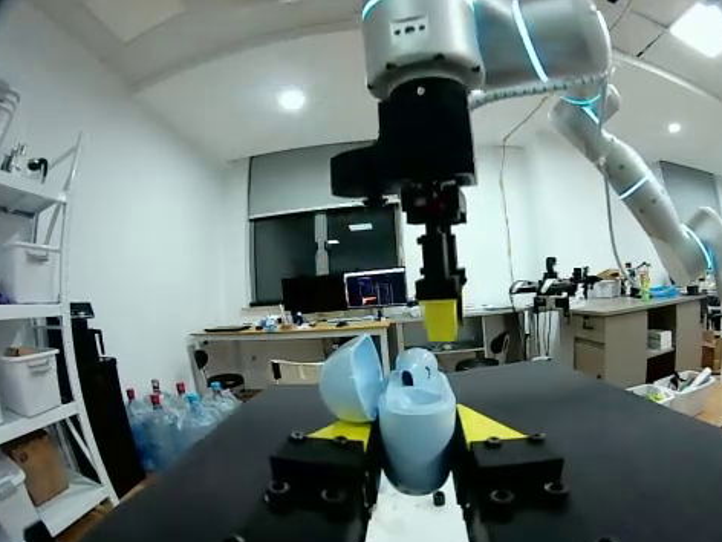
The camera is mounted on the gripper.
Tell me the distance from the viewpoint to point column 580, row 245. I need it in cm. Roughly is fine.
Point column 580, row 245 sits about 250 cm away.
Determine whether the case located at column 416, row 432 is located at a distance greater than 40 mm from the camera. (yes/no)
yes
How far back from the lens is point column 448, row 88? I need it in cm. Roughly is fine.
20 cm or so.
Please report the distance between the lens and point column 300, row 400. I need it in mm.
About 594 mm.
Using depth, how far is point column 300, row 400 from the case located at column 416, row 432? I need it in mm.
The distance is about 564 mm.
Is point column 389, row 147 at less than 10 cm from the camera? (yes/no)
no
